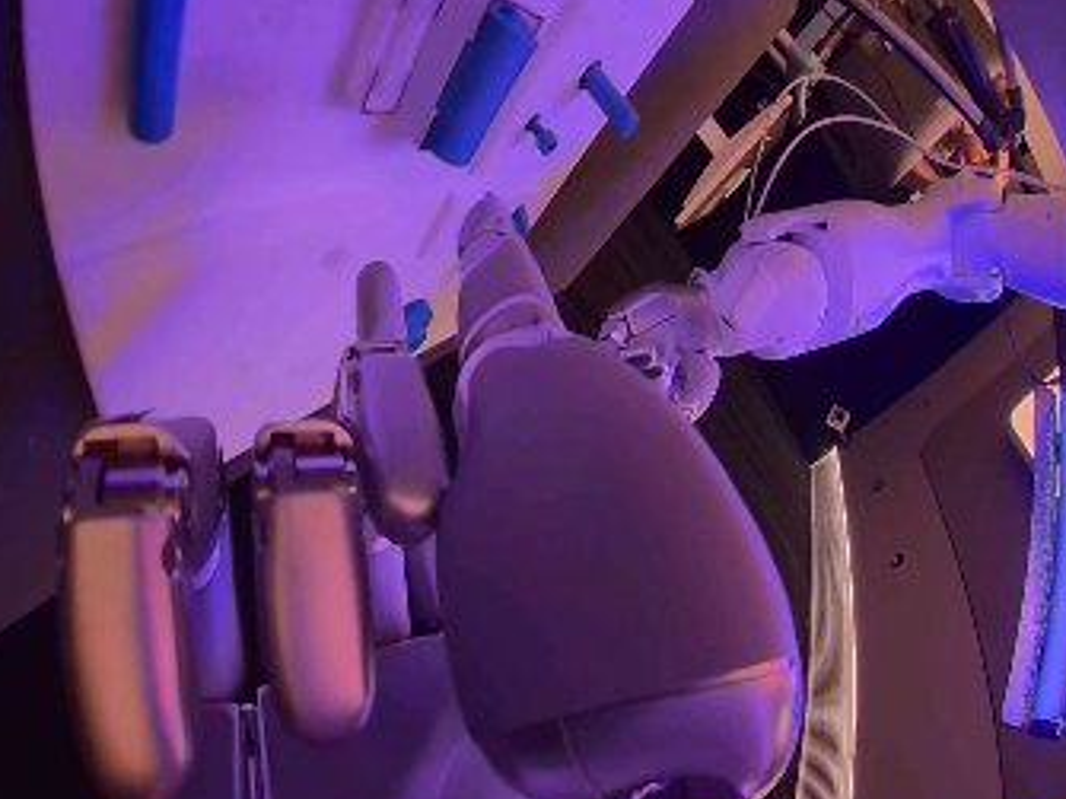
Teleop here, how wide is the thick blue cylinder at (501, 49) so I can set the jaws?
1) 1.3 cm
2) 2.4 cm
2
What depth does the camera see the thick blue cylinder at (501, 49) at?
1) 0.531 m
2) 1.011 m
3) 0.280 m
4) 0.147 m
4
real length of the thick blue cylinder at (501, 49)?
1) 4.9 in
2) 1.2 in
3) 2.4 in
3
